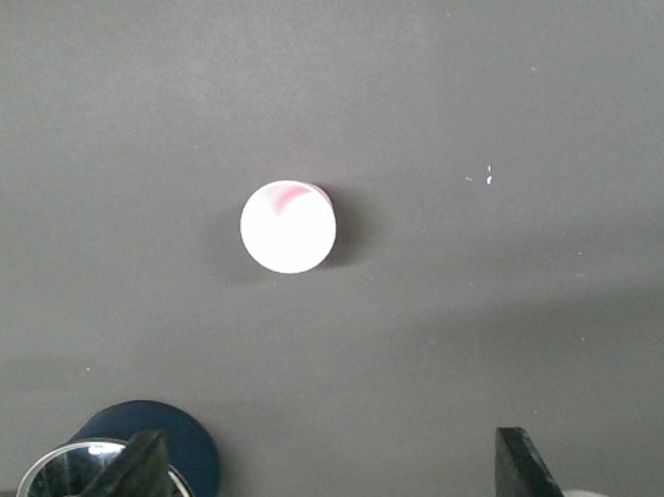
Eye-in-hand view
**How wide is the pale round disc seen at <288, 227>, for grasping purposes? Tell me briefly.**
77 millimetres wide.

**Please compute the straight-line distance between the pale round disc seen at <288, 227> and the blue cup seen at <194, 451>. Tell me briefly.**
The distance is about 247 millimetres.

